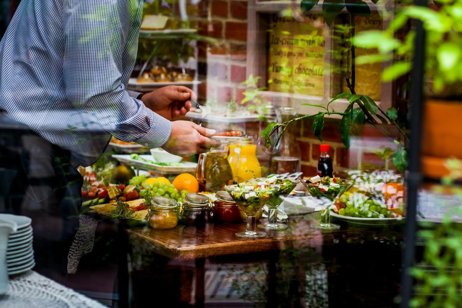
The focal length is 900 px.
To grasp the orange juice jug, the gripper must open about 0.10m.
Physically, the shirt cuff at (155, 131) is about 0.10m in length.
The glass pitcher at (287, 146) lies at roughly 3.39m from the camera.
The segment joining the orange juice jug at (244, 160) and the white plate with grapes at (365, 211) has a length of 0.58m.
